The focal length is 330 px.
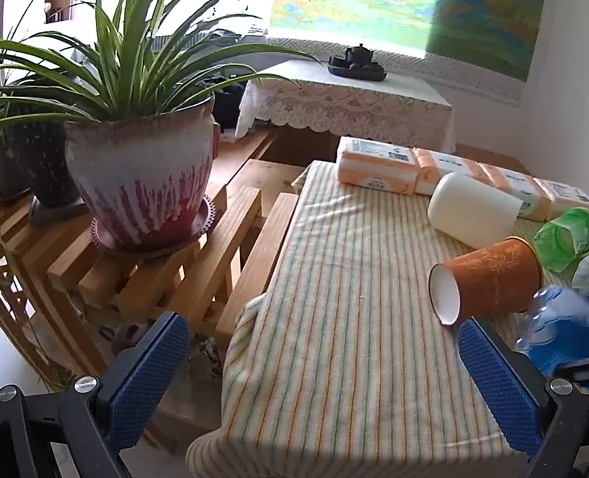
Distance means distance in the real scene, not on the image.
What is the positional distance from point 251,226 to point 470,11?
1703 mm

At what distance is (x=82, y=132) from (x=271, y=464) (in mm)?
288

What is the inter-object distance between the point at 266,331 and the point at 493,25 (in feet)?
6.147

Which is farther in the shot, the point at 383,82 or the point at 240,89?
the point at 240,89

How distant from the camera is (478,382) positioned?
0.287 feet

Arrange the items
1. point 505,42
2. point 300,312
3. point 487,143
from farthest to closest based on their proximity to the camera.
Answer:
point 487,143 > point 505,42 > point 300,312

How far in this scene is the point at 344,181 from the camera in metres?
0.440

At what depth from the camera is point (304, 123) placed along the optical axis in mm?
1102

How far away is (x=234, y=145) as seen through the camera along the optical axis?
1.320 meters

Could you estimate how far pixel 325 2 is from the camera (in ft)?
4.509

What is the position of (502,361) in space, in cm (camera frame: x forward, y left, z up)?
(7.5, -5.8, -3.6)

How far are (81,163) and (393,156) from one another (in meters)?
0.376

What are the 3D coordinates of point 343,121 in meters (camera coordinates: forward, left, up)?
(1.066, -0.163, 0.402)

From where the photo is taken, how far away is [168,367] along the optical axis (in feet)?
0.316

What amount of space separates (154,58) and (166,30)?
195.6 cm

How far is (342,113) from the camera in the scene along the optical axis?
1.052m

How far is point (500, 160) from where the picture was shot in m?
1.552

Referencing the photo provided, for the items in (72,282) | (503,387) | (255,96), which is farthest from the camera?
(255,96)

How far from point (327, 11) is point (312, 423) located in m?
1.786

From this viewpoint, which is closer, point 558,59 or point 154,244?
point 154,244

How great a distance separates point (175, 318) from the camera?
0.106 m

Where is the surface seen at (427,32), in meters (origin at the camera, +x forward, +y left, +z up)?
(1.352, -0.674, 1.074)

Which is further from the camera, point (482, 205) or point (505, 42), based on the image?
point (505, 42)
